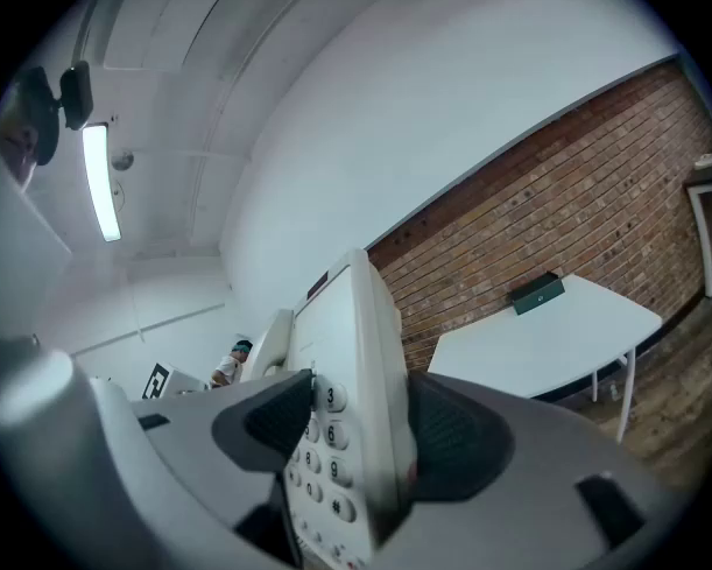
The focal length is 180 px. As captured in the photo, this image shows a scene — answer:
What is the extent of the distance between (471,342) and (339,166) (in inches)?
48.30

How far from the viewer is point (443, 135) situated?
0.633m

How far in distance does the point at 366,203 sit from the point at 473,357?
93.2 cm

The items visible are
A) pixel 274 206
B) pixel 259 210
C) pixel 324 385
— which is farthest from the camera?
pixel 259 210

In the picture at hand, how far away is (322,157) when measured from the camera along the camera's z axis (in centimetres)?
103.1

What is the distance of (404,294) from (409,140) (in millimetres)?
866

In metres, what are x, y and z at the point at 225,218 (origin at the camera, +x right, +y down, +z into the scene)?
(-1.903, -0.977, 2.163)

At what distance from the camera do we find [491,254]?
0.764 m

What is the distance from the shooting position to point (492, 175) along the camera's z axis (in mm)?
668

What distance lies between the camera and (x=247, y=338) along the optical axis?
7.666 feet

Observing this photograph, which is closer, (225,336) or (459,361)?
(459,361)

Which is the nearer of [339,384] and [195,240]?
[339,384]

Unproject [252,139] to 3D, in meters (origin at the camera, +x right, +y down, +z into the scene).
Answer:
(-1.079, -1.521, 1.385)

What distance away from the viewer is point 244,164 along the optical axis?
1.630 m

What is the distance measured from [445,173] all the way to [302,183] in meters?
0.969

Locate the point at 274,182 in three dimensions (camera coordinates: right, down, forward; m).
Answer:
(-0.719, -0.907, 1.360)

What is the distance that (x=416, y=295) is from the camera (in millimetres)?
1045

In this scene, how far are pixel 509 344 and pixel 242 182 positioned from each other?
2647mm

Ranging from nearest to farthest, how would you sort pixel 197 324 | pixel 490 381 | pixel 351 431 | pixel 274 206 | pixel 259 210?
pixel 351 431 < pixel 490 381 < pixel 274 206 < pixel 259 210 < pixel 197 324

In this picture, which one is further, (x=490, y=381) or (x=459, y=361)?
(x=459, y=361)

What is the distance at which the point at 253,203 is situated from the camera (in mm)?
1621

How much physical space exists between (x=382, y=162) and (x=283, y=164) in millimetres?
920

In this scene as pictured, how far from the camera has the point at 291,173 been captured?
121.5 centimetres
